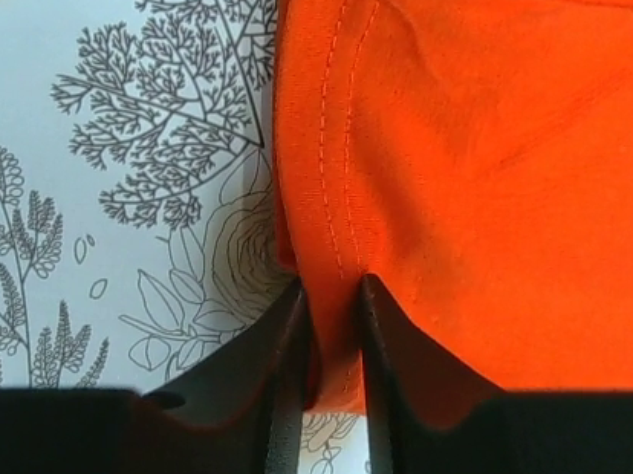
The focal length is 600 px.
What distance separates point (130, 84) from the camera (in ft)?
0.45

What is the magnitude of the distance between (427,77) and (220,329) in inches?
3.15

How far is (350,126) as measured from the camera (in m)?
0.14

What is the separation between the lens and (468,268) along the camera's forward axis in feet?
0.50

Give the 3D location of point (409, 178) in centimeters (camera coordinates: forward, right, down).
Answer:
(14.3, 2.2, -1.4)

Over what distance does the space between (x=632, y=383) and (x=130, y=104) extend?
0.507 feet

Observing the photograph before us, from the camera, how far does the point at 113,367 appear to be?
152 millimetres

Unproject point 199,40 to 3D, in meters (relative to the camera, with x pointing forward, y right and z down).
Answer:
(0.135, -0.026, -0.045)

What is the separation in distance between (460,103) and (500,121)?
1.2 cm

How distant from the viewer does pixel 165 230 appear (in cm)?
14.5

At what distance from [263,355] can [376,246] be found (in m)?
0.06

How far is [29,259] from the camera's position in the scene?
0.14m

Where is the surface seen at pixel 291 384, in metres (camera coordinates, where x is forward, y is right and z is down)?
(0.093, -0.004, 0.022)

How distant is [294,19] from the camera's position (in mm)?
130

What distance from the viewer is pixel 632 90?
5.85 inches

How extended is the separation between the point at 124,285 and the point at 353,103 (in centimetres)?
7.0

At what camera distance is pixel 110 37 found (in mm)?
132

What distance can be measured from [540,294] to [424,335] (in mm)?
69
